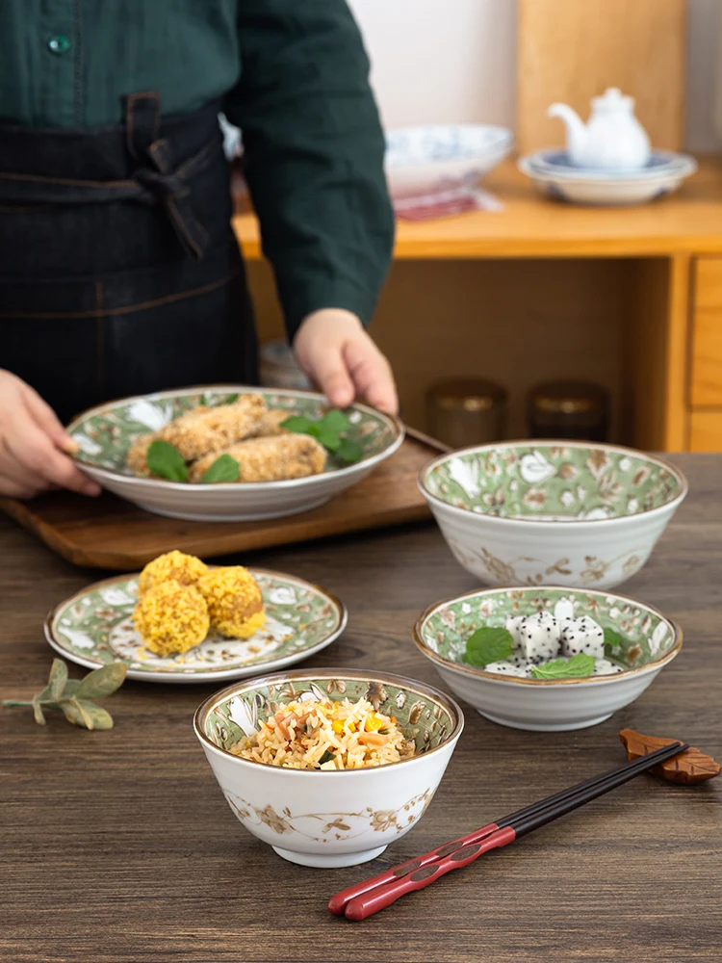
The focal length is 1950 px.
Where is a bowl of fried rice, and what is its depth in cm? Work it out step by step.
Pixel: (328, 758)
Edges: (209, 760), (450, 758)
Size in pixels = sqrt((450 - 209)^2 + (760 - 758)^2) = 241 px
Actual size: about 10.5 cm
Distance = focal length * actual size / size in pixels = 1950 * 10.5 / 241 = 85.0 cm
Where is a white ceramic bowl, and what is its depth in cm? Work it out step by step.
Pixel: (221, 498)
Edges: (80, 452), (386, 457)
Size in pixels = sqrt((386 - 80)^2 + (457 - 452)^2) = 306 px
Actual size: about 19.2 cm
Distance = focal length * actual size / size in pixels = 1950 * 19.2 / 306 = 122.4 cm
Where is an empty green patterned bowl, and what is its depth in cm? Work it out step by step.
Pixel: (552, 510)
Edges: (430, 507), (673, 512)
Size in pixels = sqrt((673 - 430)^2 + (512 - 507)^2) = 243 px
Actual size: about 14.1 cm
Distance = focal length * actual size / size in pixels = 1950 * 14.1 / 243 = 113.1 cm
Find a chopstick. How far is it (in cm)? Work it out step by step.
Pixel: (484, 841)
Edges: (334, 913), (686, 745)
Size in pixels = sqrt((686 - 334)^2 + (913 - 745)^2) = 390 px
Actual size: about 17.0 cm
Distance = focal length * actual size / size in pixels = 1950 * 17.0 / 390 = 85.0 cm
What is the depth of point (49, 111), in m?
1.358
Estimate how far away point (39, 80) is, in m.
1.345
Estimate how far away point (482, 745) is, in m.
0.942
